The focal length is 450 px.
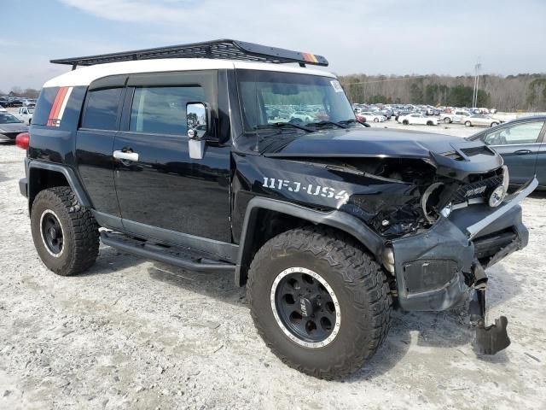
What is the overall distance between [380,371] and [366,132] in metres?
1.72

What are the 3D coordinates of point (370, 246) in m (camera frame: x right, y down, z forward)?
(0.58, 0.24, 2.63)

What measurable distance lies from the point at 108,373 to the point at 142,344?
15.6 inches

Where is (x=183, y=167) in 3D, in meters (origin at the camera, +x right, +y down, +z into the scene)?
(-0.70, -0.29, 3.48)

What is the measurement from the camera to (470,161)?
2.81 metres

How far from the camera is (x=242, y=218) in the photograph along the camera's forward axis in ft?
10.7

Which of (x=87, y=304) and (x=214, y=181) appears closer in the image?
(x=214, y=181)

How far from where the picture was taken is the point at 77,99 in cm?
446

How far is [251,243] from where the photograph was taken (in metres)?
3.23

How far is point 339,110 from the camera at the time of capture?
4.15 meters

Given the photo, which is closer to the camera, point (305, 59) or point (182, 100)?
point (182, 100)

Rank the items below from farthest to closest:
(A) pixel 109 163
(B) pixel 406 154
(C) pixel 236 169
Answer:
(A) pixel 109 163 > (C) pixel 236 169 > (B) pixel 406 154

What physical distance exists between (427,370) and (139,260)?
11.4 ft

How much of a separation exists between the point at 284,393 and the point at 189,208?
1.58 meters

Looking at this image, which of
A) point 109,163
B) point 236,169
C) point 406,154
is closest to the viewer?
point 406,154

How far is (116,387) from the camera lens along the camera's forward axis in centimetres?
289

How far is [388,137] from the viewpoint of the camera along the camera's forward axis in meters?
3.04

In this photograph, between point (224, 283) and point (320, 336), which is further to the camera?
point (224, 283)

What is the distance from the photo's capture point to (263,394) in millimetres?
2822

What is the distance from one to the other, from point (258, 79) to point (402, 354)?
2.34m

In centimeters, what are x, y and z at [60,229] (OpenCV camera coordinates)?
(-224, 26, 470)

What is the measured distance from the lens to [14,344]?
340 centimetres

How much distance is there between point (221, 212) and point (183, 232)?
52 centimetres
